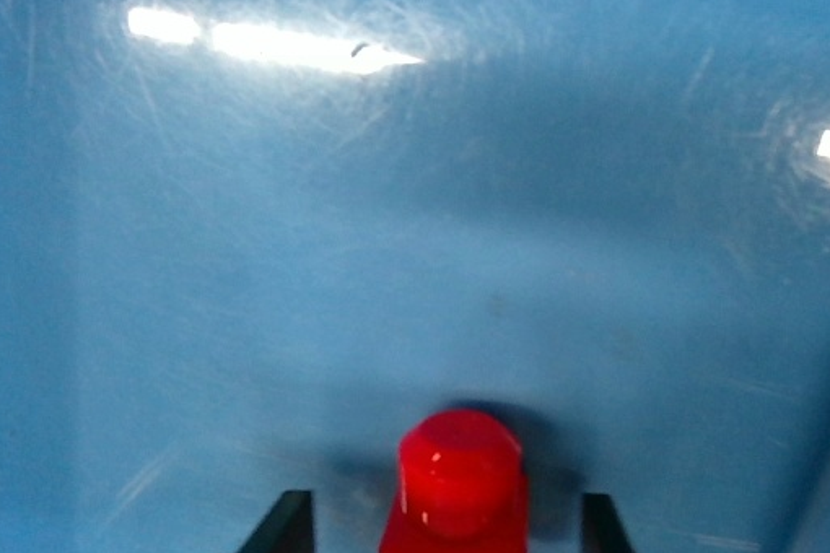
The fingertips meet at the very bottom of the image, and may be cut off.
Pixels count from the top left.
Which side of the fingers is the red block on, and how far over, in mm? A rough figure will do.
4mm right
